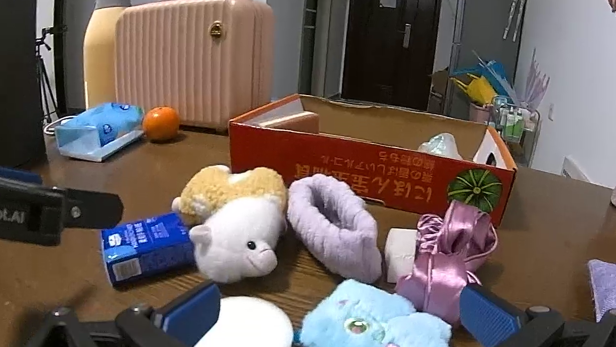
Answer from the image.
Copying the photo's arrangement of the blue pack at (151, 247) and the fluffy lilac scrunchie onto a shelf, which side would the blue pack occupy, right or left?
left
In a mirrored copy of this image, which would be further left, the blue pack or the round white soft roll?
the round white soft roll
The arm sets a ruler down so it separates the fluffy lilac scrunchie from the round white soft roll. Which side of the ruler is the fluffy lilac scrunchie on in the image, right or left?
right
